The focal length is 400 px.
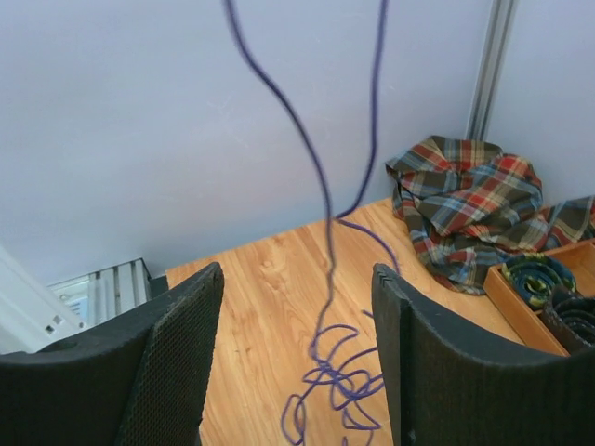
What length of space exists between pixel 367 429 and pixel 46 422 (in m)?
0.483

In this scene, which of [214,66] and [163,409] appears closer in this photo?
[163,409]

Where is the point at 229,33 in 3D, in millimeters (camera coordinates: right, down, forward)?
(-98, -273, 576)

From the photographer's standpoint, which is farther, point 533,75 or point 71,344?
point 533,75

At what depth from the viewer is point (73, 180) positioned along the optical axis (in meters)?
0.618

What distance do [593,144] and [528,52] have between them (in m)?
0.200

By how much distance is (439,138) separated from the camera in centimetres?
81.8

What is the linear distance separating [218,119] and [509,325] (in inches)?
21.18

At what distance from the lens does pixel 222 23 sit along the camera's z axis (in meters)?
0.566

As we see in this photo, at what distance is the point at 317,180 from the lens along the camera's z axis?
0.785 m

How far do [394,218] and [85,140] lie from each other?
0.537m

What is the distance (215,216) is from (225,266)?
10.0cm

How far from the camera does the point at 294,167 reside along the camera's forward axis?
0.747 meters

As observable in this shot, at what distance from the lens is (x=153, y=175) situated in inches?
25.97

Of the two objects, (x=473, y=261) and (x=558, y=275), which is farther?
(x=473, y=261)

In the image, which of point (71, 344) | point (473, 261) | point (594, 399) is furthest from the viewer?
point (473, 261)

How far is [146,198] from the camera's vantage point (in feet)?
2.225

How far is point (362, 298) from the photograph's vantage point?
62.2 cm

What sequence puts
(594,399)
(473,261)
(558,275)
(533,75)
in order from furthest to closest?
(533,75) → (473,261) → (558,275) → (594,399)

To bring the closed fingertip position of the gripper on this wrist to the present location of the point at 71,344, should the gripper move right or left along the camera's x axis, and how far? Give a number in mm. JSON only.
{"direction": "left", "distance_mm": 43}

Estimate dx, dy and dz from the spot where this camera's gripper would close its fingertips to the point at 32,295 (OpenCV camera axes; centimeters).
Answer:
(-22.5, 4.2, 19.6)

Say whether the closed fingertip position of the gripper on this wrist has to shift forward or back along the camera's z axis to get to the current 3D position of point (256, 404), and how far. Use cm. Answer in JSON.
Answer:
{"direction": "forward", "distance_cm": 35.8}

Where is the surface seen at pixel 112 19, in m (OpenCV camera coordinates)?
(-0.238, -0.261, 0.517)

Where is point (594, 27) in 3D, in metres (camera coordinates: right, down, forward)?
(0.447, -0.294, 0.575)

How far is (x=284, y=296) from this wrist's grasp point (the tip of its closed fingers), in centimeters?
50.0

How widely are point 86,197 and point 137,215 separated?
0.082 meters

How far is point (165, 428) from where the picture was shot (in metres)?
0.091
